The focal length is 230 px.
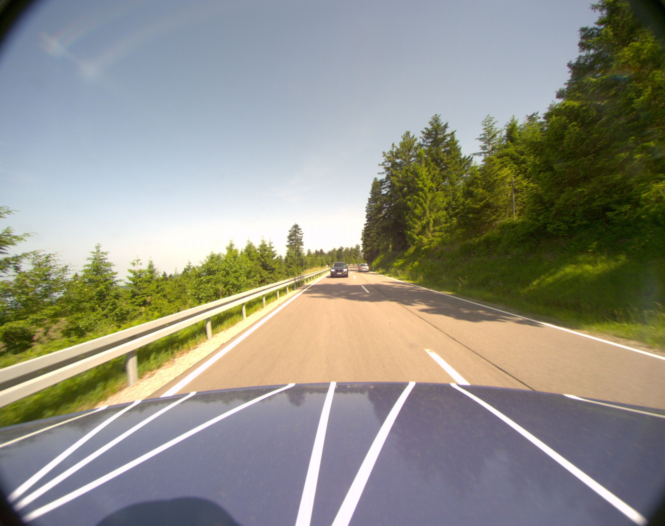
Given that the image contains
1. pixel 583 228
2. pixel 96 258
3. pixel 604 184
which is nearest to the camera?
pixel 604 184

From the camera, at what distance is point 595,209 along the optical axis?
8.87 m

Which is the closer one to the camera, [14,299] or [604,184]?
[14,299]

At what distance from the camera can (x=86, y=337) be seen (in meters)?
10.0

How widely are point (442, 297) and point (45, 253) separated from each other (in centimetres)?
1647

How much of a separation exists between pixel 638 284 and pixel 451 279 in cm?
996

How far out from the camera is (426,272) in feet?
70.6

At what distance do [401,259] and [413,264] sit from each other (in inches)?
368

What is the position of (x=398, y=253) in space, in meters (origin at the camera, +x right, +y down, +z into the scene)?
(11.45, -2.22, 41.66)

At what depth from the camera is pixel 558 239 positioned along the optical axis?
1062 centimetres

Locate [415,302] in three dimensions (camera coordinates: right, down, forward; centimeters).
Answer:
(343, 153, 980)

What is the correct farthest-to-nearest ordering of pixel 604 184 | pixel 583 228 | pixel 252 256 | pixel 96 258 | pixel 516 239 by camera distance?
pixel 252 256 > pixel 96 258 > pixel 516 239 > pixel 583 228 > pixel 604 184

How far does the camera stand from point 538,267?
10.5m

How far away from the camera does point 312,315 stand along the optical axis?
773 cm

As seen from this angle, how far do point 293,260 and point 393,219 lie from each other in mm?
34271

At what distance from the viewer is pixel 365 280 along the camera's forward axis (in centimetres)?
2131

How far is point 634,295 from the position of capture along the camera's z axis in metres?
6.54

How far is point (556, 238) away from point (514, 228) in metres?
4.33

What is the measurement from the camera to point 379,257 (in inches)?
2423

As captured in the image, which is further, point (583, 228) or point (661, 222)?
point (583, 228)

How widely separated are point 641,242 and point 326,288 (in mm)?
13394

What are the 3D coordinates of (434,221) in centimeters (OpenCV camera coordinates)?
(1175, -512, 2711)

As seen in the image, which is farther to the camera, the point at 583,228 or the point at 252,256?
the point at 252,256
